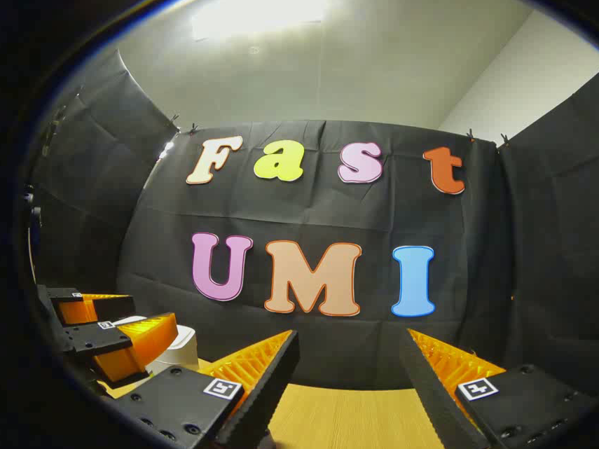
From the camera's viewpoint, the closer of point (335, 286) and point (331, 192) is point (335, 286).
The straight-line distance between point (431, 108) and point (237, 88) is 192.2 cm.
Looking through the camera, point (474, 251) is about 67.3 cm away.
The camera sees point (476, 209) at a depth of 73.0 cm.
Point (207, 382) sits 6.7 cm from the camera.
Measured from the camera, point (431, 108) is 182.5 cm away.
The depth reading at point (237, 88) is 178.5 cm.
